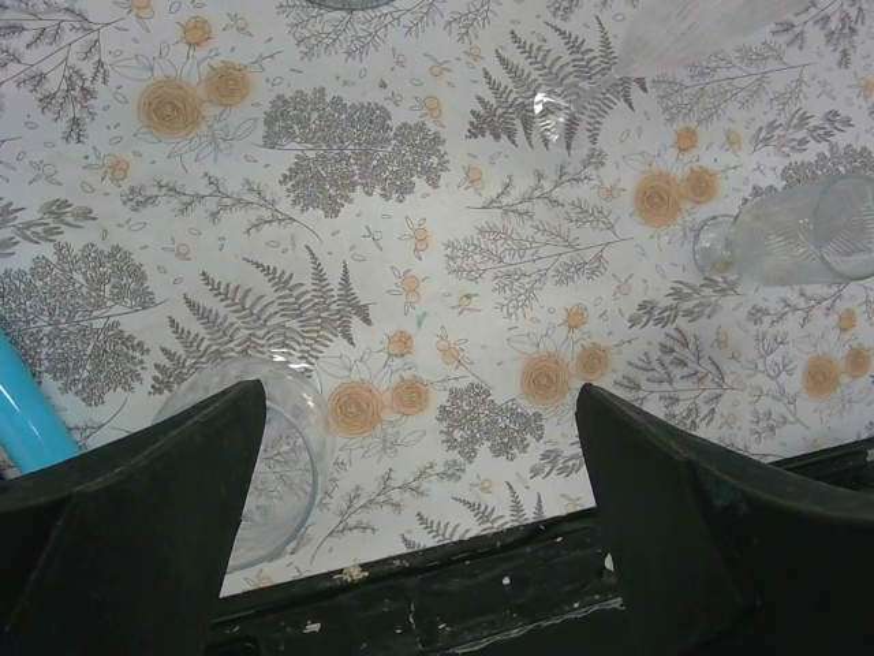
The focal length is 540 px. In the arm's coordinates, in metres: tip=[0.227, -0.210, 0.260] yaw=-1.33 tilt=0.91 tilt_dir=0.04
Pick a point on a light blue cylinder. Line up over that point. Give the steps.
Light blue cylinder: at (34, 438)
Spot straight below the gripper: (344, 361)
Offset right in the image ≈ -0.188 m
Offset up in the image ≈ -0.043 m
Image right, in the arm's axes = (cos(yaw), sin(yaw)) = (cos(-1.33), sin(-1.33)) = (0.238, -0.971)
Image up, in the arm's axes = (-sin(yaw), cos(yaw)) = (0.971, 0.238)
Move = offset right × image right + offset up × image up = -0.188 × (0.238, -0.971) + (-0.043) × (0.971, 0.238) = (-0.086, 0.172) m
New position = tip + move = (0.227, -0.210) + (-0.086, 0.172) = (0.141, -0.038) m
Length of the move = √((-0.086)² + 0.172²) = 0.192 m
Lined up already (within 0.02 m)? 0.192 ≥ 0.02, so no
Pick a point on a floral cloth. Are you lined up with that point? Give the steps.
Floral cloth: at (342, 190)
Spot straight below the gripper: (344, 361)
Offset right in the image ≈ -0.003 m
Offset up in the image ≈ 0.121 m
Image right, in the arm's axes = (cos(yaw), sin(yaw)) = (cos(-1.33), sin(-1.33)) = (0.238, -0.971)
Image up, in the arm's axes = (-sin(yaw), cos(yaw)) = (0.971, 0.238)
Move = offset right × image right + offset up × image up = -0.003 × (0.238, -0.971) + 0.121 × (0.971, 0.238) = (0.117, 0.032) m
New position = tip + move = (0.227, -0.210) + (0.117, 0.032) = (0.344, -0.178) m
Length of the move = √(0.117² + 0.032²) = 0.121 m
Lined up (within 0.02 m)? 0.121 ≥ 0.02, so no
